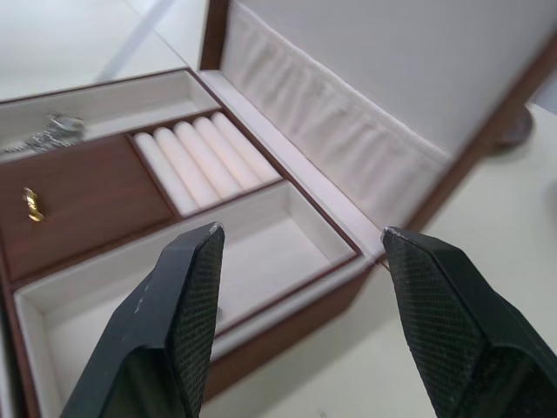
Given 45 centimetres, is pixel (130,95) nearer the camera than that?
Yes
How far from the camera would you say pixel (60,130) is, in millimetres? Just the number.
246
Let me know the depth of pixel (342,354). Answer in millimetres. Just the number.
198
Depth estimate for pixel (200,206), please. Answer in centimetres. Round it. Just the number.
19
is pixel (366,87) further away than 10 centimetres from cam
Yes
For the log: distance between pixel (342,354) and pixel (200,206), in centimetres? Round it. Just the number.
12
